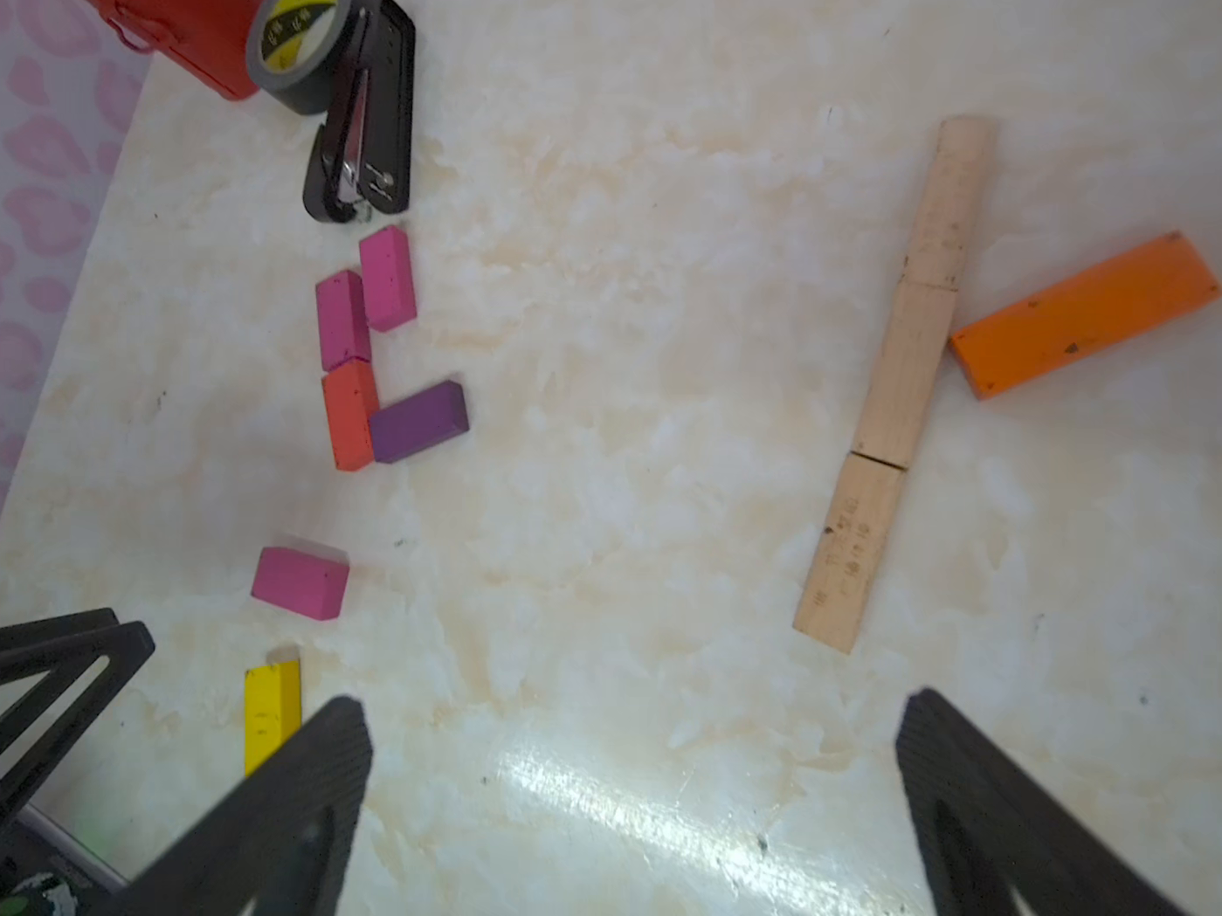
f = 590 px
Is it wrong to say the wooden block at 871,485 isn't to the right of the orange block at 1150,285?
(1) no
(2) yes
(1) no
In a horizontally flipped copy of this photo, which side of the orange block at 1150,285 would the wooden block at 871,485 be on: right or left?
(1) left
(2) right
(2) right
